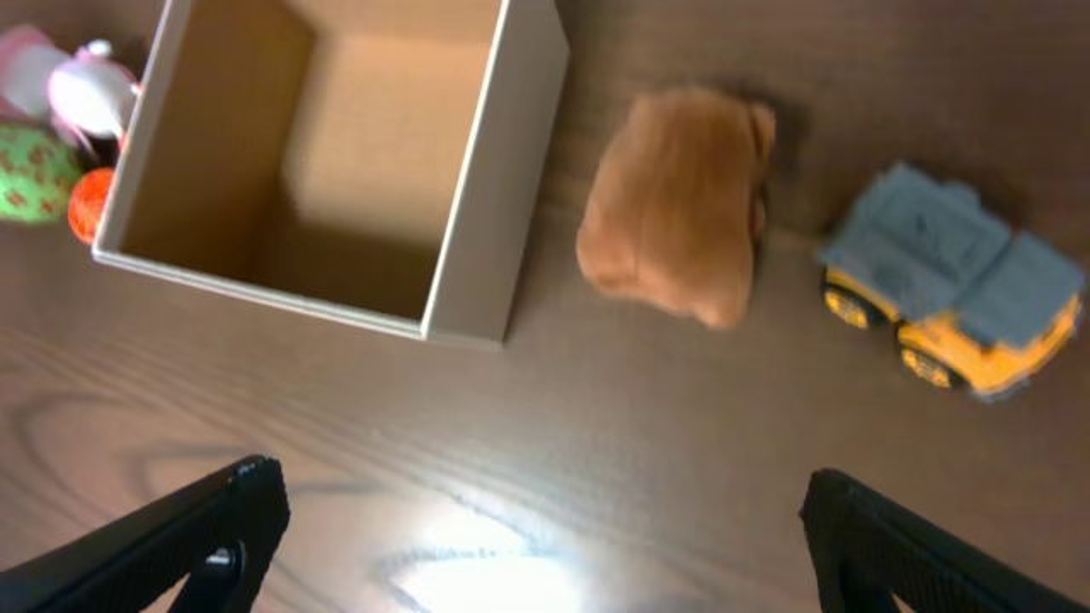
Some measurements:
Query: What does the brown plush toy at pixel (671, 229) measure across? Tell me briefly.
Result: To grasp the brown plush toy at pixel (671, 229), the gripper must open about 7.8 cm.
